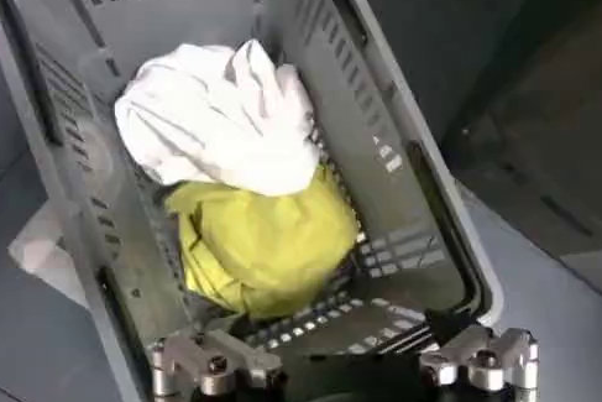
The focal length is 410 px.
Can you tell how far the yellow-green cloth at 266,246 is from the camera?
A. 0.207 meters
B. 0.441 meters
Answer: B
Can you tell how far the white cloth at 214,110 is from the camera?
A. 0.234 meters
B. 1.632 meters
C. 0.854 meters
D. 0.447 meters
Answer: D
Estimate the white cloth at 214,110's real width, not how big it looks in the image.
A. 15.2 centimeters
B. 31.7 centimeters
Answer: A
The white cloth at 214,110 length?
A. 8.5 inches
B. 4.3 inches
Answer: A
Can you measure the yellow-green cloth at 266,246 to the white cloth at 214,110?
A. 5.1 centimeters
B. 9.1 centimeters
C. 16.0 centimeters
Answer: C
